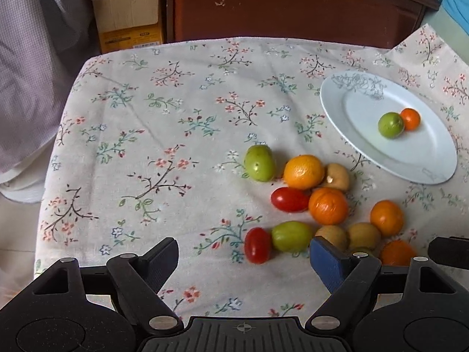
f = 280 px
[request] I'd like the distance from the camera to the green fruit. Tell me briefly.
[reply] It's 192 mm away.
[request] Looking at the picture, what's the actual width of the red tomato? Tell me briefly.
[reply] 20 mm
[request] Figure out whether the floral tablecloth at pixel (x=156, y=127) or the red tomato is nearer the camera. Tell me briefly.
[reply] Pretty sure it's the red tomato.
